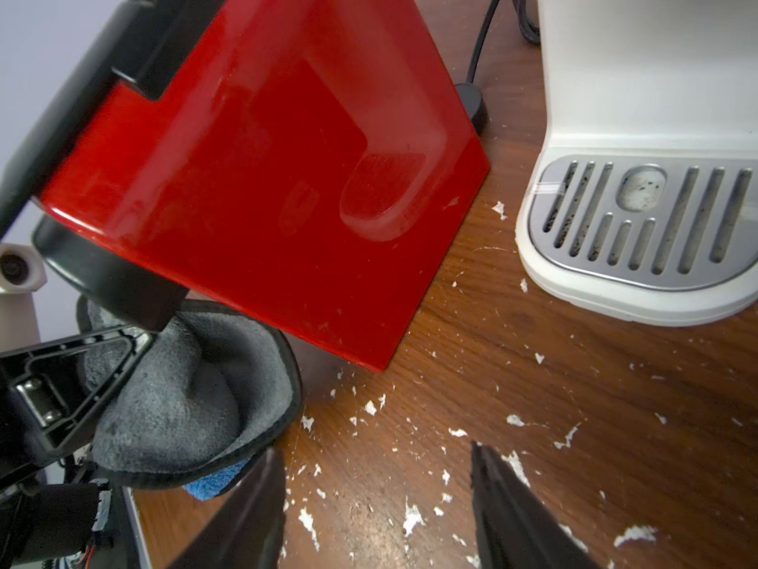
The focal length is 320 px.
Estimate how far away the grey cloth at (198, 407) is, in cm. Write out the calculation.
Real span ≈ 8.6 cm
Endpoints: (138, 364), (247, 443)
Span in the image = √((247 − 138)² + (443 − 364)²) = 135 px
Distance = focal length × real span / span in the image = 320 × 8.6 / 135 = 20.4 cm
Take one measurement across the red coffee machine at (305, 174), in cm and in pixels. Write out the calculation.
Real span ≈ 21.8 cm
Endpoints: (67, 81), (454, 233)
Span in the image = √((454 − 67)² + (233 − 81)²) = 416 px
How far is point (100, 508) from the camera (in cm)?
36.1
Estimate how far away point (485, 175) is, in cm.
25.0
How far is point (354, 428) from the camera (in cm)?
23.3
